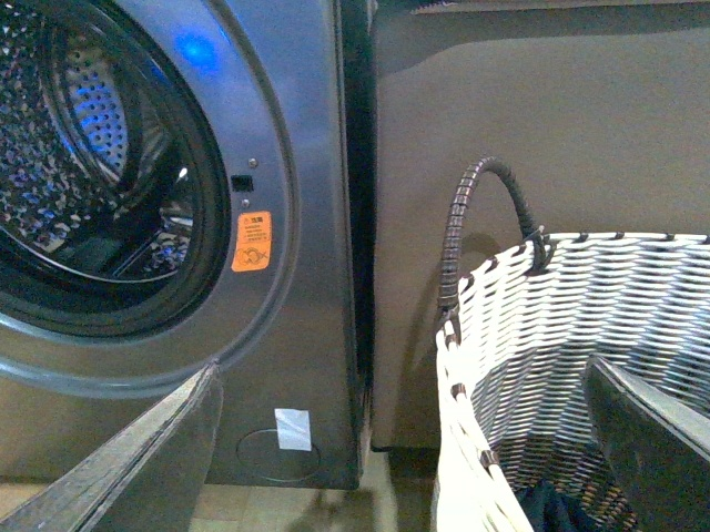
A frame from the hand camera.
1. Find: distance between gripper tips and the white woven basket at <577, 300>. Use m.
about 0.360 m
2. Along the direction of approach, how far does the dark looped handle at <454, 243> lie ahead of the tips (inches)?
about 6.6 in
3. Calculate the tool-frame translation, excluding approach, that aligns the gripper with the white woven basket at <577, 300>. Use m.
0.194 m right; 0.156 m down
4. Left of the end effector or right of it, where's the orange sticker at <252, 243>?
left
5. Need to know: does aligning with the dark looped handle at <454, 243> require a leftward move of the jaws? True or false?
false
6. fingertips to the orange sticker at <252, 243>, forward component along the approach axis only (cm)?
about 30.0 cm
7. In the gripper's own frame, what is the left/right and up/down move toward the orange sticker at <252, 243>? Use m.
0.107 m left; 0.117 m down
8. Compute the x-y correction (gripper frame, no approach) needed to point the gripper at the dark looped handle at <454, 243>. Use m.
0.052 m right; 0.051 m down
